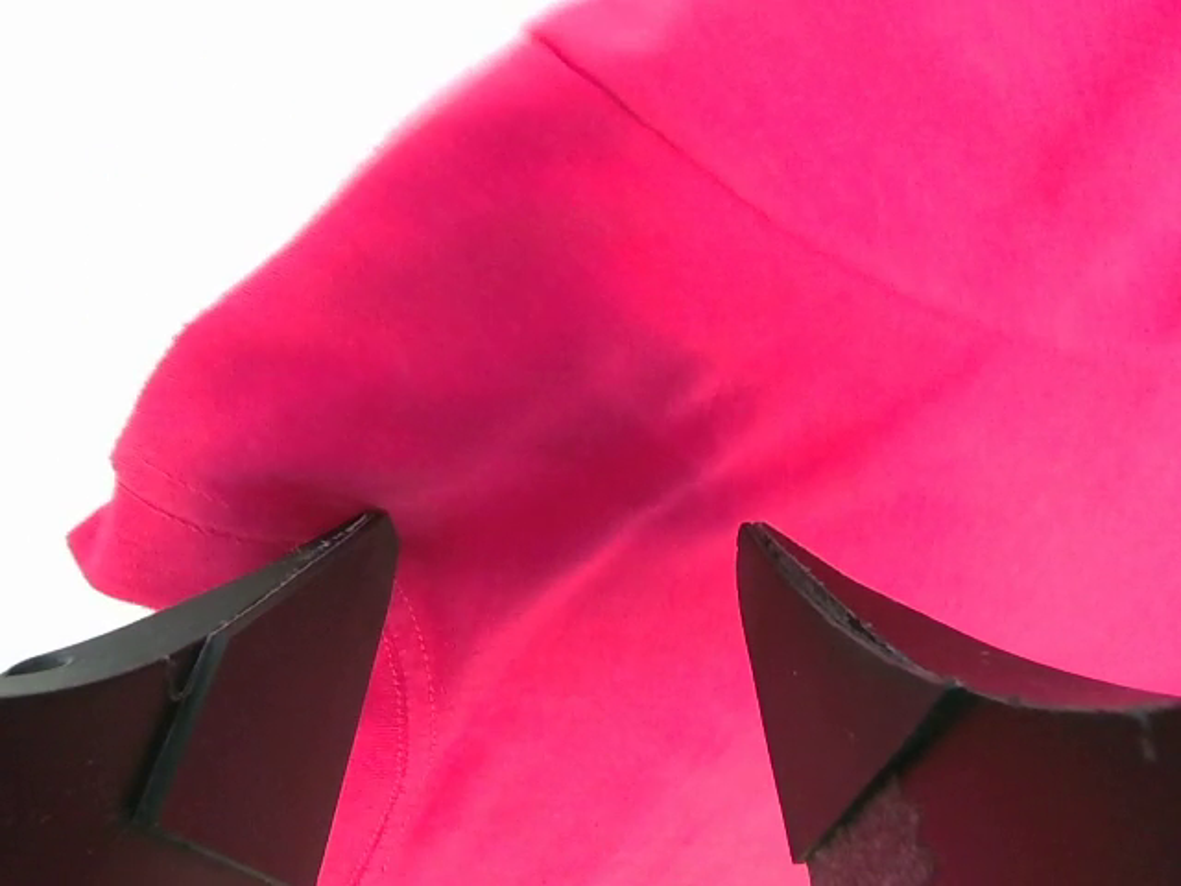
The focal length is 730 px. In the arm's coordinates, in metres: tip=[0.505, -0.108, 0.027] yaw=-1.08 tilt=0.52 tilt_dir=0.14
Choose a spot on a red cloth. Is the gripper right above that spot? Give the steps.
Red cloth: at (818, 268)
Going straight down, the gripper lands at: (557, 520)
Offset right in the picture ≈ 0.051 m
Offset up in the picture ≈ 0.052 m
Picture right, in the arm's axes = (cos(yaw), sin(yaw)) = (cos(-1.08), sin(-1.08)) = (0.471, -0.882)
Picture up, in the arm's axes = (-sin(yaw), cos(yaw)) = (0.882, 0.471)
Move = offset right × picture right + offset up × picture up = 0.051 × (0.471, -0.882) + 0.052 × (0.882, 0.471) = (0.070, -0.020) m
Goal = tip + move = (0.505, -0.108) + (0.070, -0.020) = (0.575, -0.128) m
Length of the move = √(0.070² + (-0.020)²) = 0.073 m
Lined up (within 0.02 m)? 0.073 ≥ 0.02, so no
